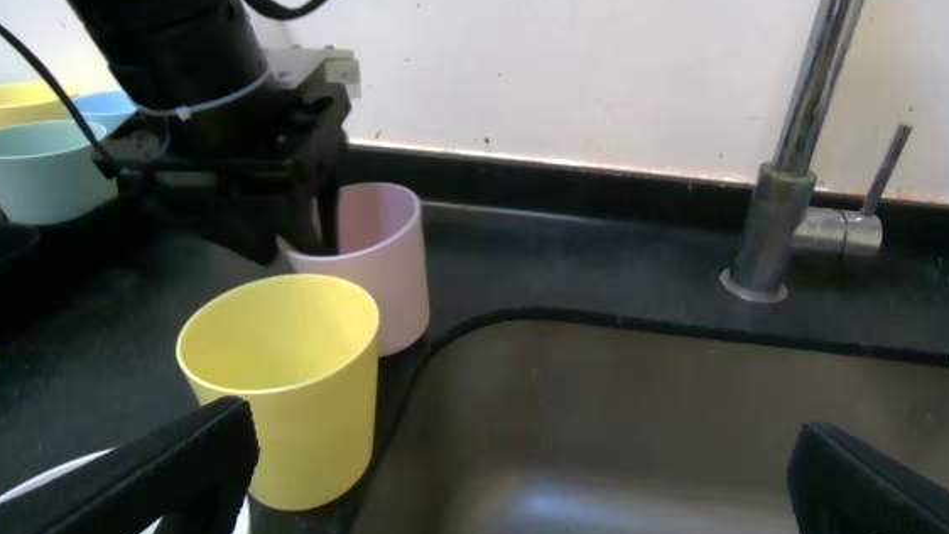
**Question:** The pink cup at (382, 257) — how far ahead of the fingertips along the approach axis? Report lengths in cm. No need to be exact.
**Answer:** 18 centimeters.

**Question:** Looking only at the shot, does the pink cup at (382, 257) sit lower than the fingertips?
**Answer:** No.

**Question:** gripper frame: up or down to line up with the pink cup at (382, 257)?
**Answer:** Down.

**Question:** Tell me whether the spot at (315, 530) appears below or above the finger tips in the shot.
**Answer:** Below.

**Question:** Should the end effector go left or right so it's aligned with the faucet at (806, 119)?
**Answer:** Right.

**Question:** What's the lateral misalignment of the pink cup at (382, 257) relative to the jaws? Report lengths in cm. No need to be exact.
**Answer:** 8 centimeters to the left.

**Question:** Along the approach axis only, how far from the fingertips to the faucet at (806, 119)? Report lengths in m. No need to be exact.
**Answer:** 0.29 meters.

